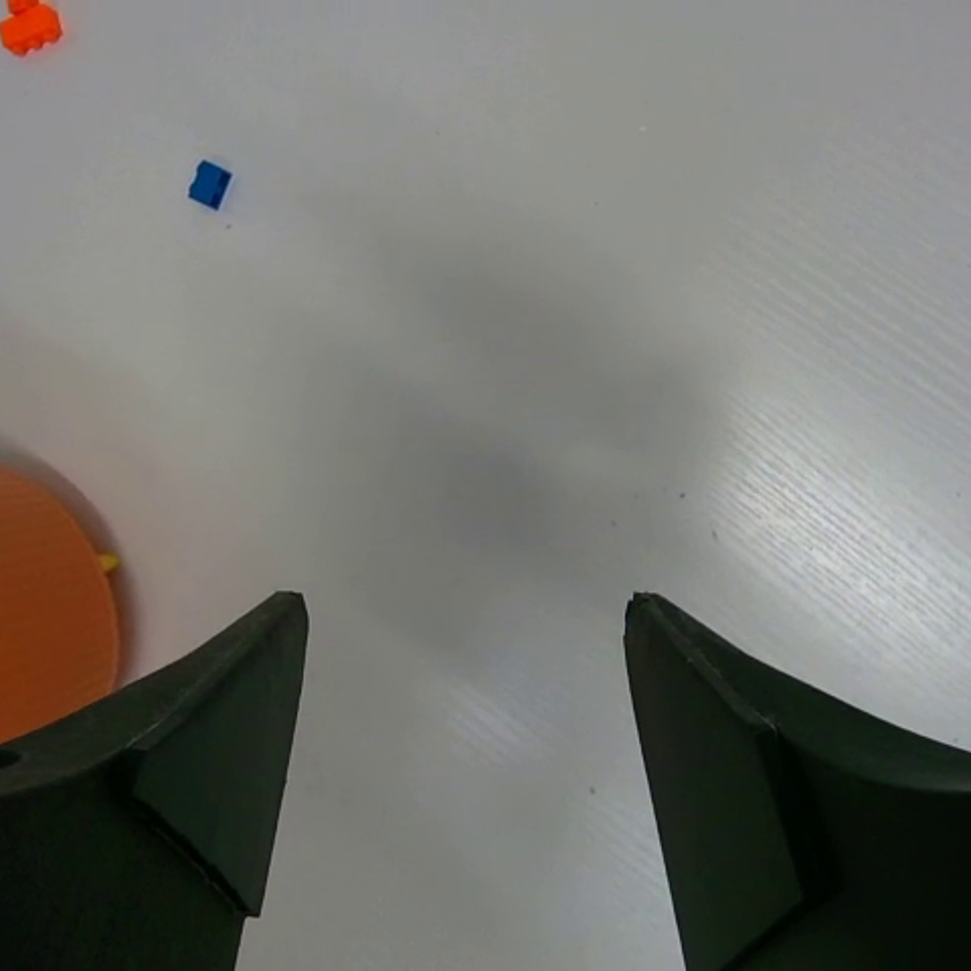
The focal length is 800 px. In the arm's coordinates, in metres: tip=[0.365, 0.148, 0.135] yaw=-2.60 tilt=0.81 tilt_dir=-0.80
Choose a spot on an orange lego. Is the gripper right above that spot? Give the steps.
Orange lego: pixel (15, 35)
Where the gripper would land: (562, 524)
Gap right in the picture: about -0.222 m
Gap up in the picture: about 0.196 m
Picture right, in the arm's axes = (cos(yaw), sin(yaw)) = (cos(-2.60), sin(-2.60)) = (-0.857, -0.516)
Picture up, in the arm's axes = (-sin(yaw), cos(yaw)) = (0.516, -0.857)
Move = gap right * picture right + gap up * picture up = -0.222 * (-0.857, -0.516) + 0.196 * (0.516, -0.857) = (0.291, -0.053) m
Target = tip + move = (0.365, 0.148) + (0.291, -0.053) = (0.656, 0.095) m
Length of the move = sqrt(0.291^2 + (-0.053)^2) = 0.296 m
Lined up (within 0.02 m)? 0.296 >= 0.02, so no
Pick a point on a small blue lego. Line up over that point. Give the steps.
Small blue lego: pixel (209, 187)
Where the gripper would land: (562, 524)
Gap right in the picture: about -0.137 m
Gap up in the picture: about 0.130 m
Picture right, in the arm's axes = (cos(yaw), sin(yaw)) = (cos(-2.60), sin(-2.60)) = (-0.857, -0.516)
Picture up, in the arm's axes = (-sin(yaw), cos(yaw)) = (0.516, -0.857)
Move = gap right * picture right + gap up * picture up = -0.137 * (-0.857, -0.516) + 0.130 * (0.516, -0.857) = (0.184, -0.041) m
Target = tip + move = (0.365, 0.148) + (0.184, -0.041) = (0.549, 0.107) m
Length of the move = sqrt(0.184^2 + (-0.041)^2) = 0.189 m
Lined up already (within 0.02 m)? 0.189 >= 0.02, so no
